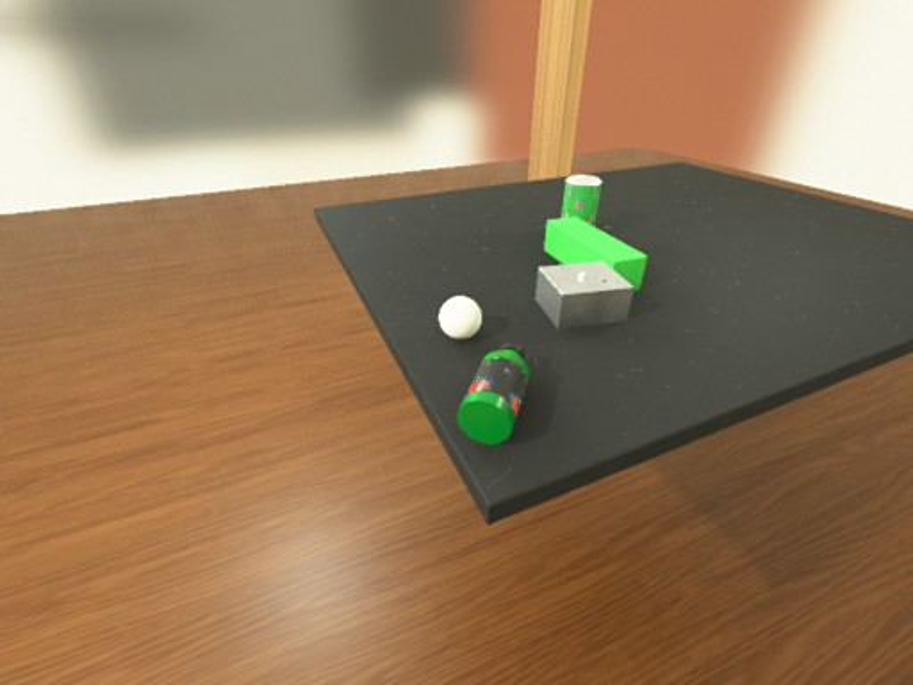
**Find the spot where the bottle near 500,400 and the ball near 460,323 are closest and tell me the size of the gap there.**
0.06 m

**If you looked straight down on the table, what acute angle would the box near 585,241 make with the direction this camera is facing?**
19 degrees

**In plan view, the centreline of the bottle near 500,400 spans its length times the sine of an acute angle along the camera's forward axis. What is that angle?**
71 degrees

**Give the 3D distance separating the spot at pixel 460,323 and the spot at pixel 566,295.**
0.15 m

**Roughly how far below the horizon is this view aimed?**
33 degrees

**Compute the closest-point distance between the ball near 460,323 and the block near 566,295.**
0.11 m

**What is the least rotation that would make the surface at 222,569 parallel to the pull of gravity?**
90 degrees

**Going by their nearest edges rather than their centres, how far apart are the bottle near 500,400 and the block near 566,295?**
0.12 m

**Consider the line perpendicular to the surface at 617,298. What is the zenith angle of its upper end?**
89 degrees

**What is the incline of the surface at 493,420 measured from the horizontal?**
90 degrees

